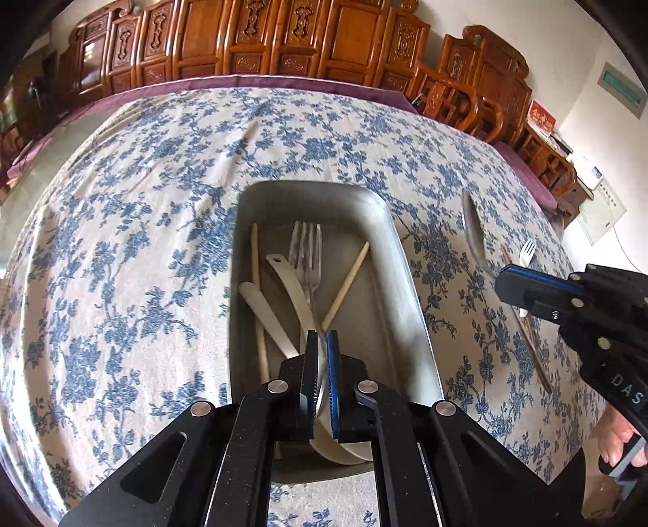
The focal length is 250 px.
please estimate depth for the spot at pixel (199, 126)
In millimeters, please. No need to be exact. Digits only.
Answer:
318
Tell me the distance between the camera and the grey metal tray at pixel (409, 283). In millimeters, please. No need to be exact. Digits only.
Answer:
167
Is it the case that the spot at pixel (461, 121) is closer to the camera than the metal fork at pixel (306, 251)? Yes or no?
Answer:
no
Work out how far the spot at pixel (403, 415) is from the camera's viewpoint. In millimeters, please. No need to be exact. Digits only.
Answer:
63
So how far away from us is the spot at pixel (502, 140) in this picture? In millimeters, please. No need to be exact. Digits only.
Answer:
1075
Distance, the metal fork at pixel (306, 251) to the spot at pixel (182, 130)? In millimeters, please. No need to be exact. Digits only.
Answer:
315
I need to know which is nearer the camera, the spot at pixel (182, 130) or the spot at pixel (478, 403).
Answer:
spot at pixel (478, 403)
